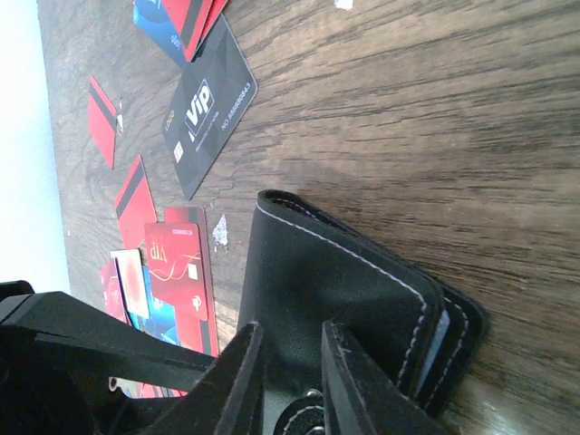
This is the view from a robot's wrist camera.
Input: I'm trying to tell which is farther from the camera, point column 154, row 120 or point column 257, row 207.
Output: point column 154, row 120
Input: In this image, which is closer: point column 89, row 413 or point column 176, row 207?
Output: point column 89, row 413
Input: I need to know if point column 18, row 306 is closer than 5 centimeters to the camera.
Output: nope
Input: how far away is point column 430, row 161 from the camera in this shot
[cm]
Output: 8.9 centimeters
